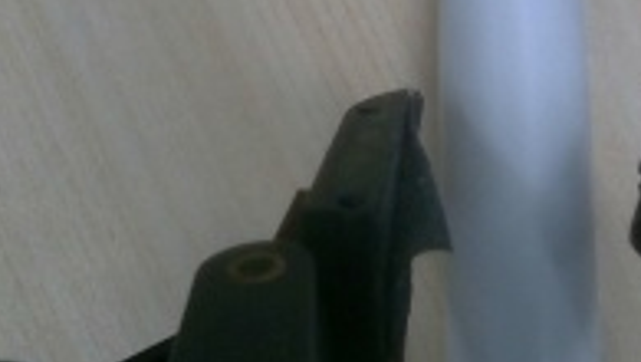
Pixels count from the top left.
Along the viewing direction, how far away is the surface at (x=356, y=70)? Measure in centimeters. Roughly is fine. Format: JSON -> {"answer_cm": 13}
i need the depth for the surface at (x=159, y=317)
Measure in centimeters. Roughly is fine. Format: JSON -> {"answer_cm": 14}
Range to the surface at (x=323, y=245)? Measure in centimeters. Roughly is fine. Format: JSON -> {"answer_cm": 7}
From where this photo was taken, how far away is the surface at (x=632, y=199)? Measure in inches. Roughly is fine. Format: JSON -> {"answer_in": 5}
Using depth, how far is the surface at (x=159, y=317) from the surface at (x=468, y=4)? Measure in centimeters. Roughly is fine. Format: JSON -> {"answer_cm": 8}
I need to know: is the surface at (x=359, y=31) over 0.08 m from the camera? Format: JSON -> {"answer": true}
